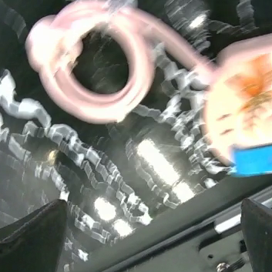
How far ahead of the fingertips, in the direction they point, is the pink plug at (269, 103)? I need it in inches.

2.2

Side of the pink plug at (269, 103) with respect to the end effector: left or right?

right

